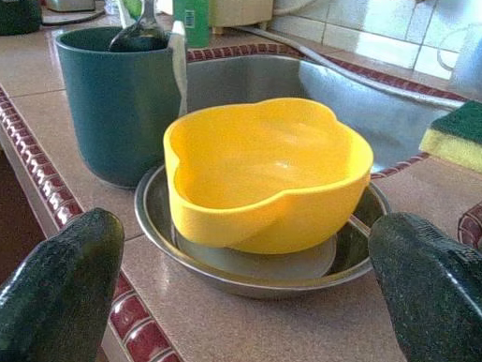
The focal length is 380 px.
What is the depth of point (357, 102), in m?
0.570
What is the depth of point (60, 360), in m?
0.063
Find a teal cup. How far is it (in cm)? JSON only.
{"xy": [122, 102], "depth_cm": 22.8}
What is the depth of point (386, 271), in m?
0.088
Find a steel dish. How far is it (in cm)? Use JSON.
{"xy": [233, 268], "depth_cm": 18.3}
